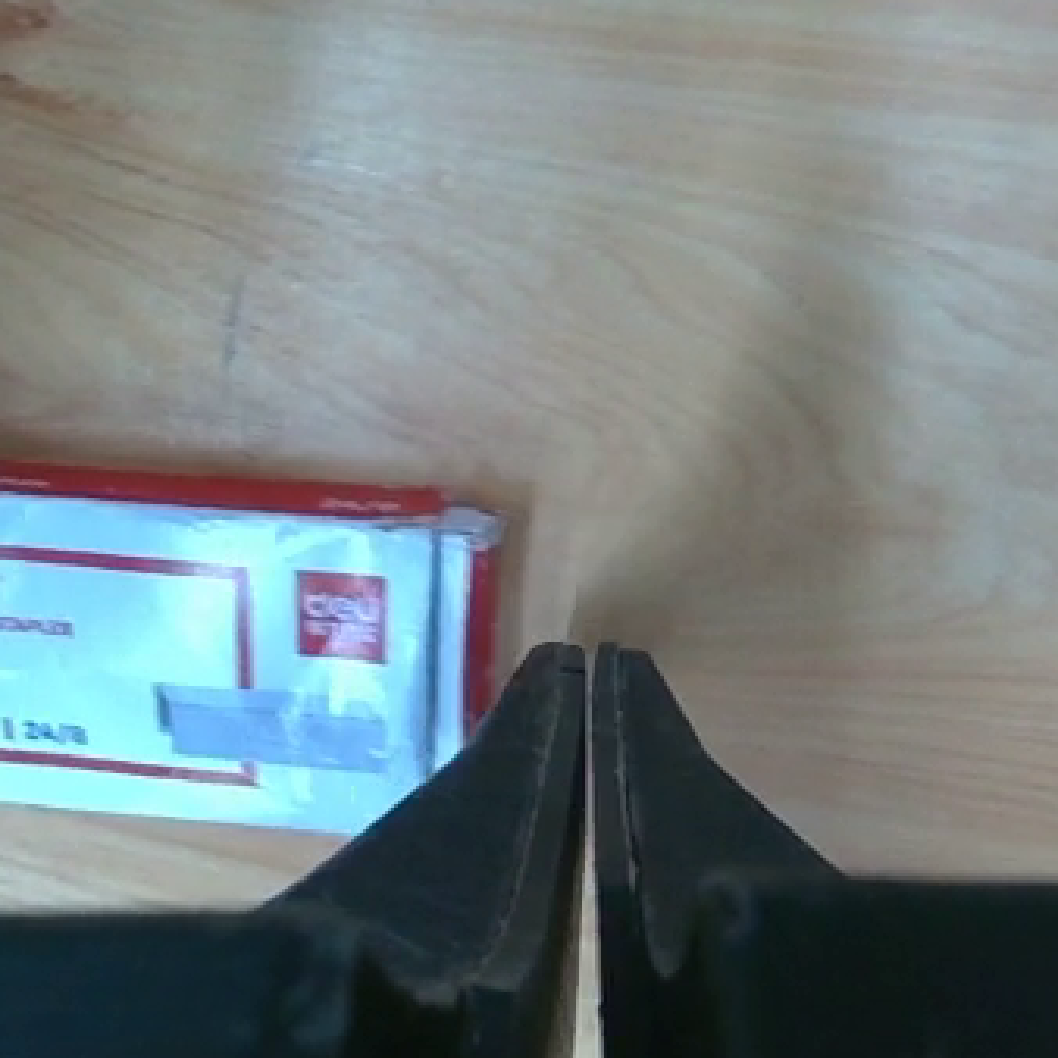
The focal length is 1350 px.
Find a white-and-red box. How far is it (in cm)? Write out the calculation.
Location: (183, 646)
Edge pixels: (148, 813), (174, 476)
Apparent size = √((174 - 148)² + (813 - 476)²) = 338 px
Actual size ≈ 4.0 cm
Depth = focal length × actual size / apparent size = 1350 × 4.0 / 338 = 16.0 cm
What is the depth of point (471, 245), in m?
0.141
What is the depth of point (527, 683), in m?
0.128
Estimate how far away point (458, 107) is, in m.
0.137
